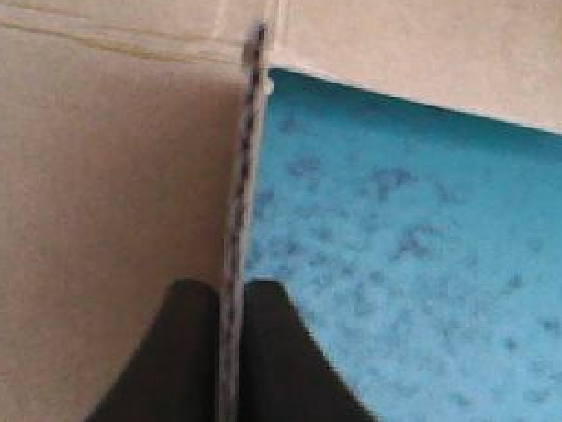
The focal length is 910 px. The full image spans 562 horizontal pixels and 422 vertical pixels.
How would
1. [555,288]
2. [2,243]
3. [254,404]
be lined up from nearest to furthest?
1. [254,404]
2. [2,243]
3. [555,288]

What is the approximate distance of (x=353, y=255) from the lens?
0.21 metres

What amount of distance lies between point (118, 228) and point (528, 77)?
0.10m

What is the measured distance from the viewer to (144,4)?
0.19 m

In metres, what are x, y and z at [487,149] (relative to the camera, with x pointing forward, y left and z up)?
(0.221, -0.049, 0.015)

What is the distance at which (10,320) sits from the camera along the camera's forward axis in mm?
183

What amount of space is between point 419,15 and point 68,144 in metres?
0.09

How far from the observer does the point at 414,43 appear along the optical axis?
207 mm

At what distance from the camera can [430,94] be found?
20.7 cm

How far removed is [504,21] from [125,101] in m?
0.09

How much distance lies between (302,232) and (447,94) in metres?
0.04

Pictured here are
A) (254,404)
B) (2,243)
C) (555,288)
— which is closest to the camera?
(254,404)

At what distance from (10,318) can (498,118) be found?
4.53 inches

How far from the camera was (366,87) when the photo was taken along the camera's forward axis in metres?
0.20

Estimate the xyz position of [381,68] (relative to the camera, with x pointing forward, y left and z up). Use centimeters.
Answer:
(20.5, -2.3, 3.2)

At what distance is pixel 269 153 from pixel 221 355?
0.342ft

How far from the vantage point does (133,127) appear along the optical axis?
191 millimetres

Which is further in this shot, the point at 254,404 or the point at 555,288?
the point at 555,288

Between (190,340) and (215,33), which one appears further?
(215,33)

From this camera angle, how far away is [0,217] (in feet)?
0.60

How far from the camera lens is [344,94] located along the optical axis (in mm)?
210

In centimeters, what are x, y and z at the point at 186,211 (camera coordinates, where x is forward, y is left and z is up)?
(19.3, 2.0, 0.0)

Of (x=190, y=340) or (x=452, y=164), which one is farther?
(x=452, y=164)
